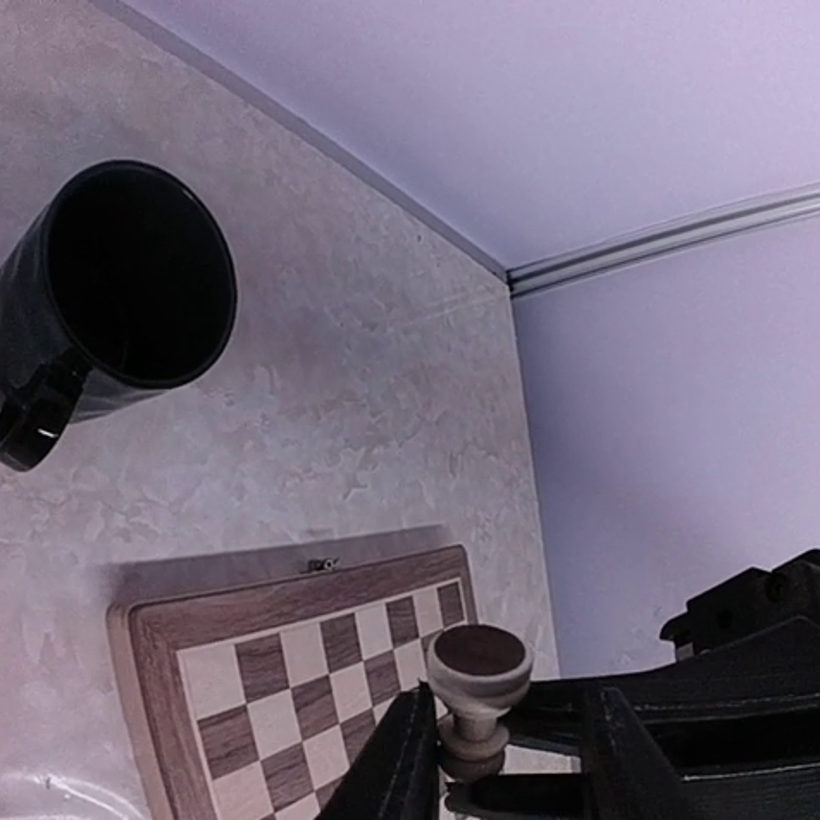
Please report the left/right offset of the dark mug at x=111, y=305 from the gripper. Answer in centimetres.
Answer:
Something like 18.3 centimetres left.
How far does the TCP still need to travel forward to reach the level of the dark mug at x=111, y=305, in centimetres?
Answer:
17.8 centimetres or so.
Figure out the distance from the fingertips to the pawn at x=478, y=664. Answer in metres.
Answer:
Around 0.016 metres to the pawn at x=478, y=664.
